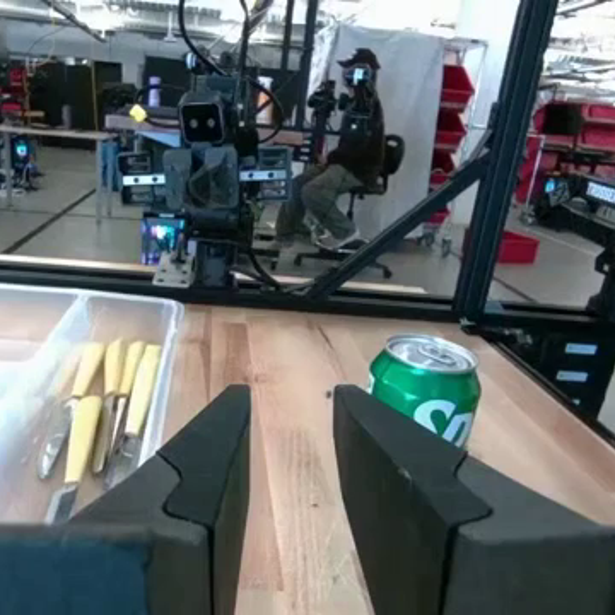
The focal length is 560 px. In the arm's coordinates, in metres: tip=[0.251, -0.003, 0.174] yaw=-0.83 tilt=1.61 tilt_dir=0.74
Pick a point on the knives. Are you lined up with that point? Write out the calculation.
Knives: at (86, 436)
Spot straight below the gripper: below the image
Error right in the image ≈ -0.110 m
Error up in the image ≈ 0.248 m
Image right, in the arm's axes = (cos(yaw), sin(yaw)) = (cos(-0.83), sin(-0.83)) = (0.675, -0.738)
Image up, in the arm's axes = (-sin(yaw), cos(yaw)) = (0.738, 0.675)
Move = error right * image right + error up * image up = -0.110 * (0.675, -0.738) + 0.248 * (0.738, 0.675) = (0.109, 0.249) m
Target = tip + move = (0.251, -0.003) + (0.109, 0.249) = (0.360, 0.246) m
Length of the move = sqrt(0.109^2 + 0.249^2) = 0.272 m
Lined up (within 0.02 m)? 0.272 >= 0.02, so no
